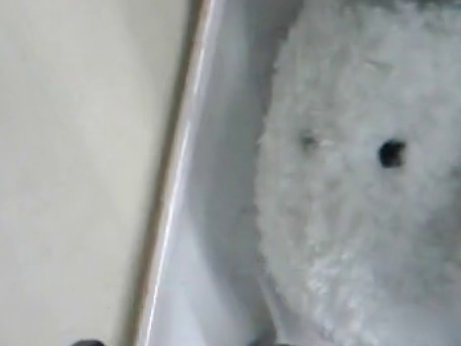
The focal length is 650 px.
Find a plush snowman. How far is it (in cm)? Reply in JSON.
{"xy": [398, 90], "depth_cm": 17.1}
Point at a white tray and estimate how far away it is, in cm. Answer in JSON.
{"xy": [207, 312], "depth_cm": 27.2}
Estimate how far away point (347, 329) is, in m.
0.191
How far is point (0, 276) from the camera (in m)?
0.216
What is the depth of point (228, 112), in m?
0.248
